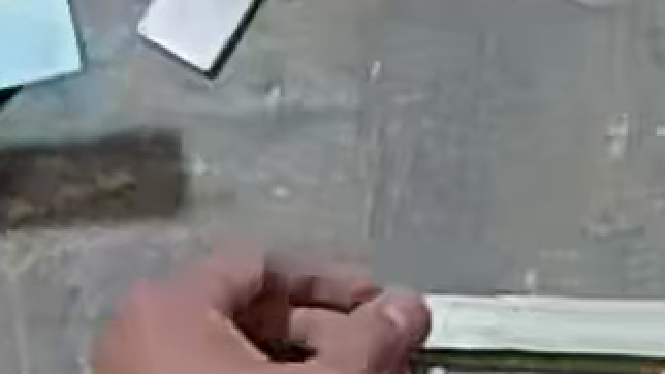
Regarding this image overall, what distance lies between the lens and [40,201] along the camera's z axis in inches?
23.58

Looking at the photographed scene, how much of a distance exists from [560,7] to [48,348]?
0.728ft

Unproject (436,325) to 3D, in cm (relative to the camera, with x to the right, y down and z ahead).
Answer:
(3.5, 4.7, 56.0)

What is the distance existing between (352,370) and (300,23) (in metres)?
0.145

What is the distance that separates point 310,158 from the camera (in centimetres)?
58.7

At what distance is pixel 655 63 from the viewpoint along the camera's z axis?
0.590 meters

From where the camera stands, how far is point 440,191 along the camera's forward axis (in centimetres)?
58.5

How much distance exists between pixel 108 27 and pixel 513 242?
166 mm

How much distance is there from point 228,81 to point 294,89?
2.4cm

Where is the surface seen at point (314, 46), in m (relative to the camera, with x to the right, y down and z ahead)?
(-0.006, -0.051, 0.592)

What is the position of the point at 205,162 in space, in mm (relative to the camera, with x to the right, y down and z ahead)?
(-46, -9, 592)

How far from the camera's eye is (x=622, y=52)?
59.1 centimetres

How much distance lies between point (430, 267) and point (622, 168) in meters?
0.077

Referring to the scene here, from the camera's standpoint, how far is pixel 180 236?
1.937 feet

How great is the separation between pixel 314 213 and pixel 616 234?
10.6cm

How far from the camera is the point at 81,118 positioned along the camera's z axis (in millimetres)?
600

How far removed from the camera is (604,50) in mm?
591

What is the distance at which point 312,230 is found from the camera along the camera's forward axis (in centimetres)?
58.2
